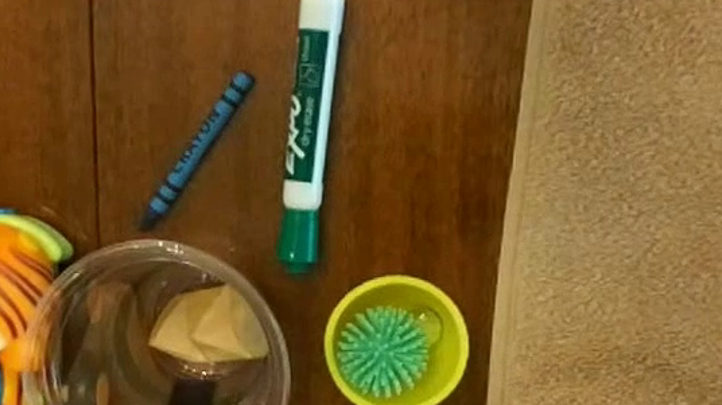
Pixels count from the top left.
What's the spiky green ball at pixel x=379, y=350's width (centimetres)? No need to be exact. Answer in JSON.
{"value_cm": 4}
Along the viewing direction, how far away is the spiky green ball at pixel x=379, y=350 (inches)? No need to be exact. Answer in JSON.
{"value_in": 16}
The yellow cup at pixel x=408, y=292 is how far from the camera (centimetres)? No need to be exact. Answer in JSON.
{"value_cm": 41}
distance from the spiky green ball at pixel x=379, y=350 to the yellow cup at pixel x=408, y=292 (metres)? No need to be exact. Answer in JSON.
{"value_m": 0.03}
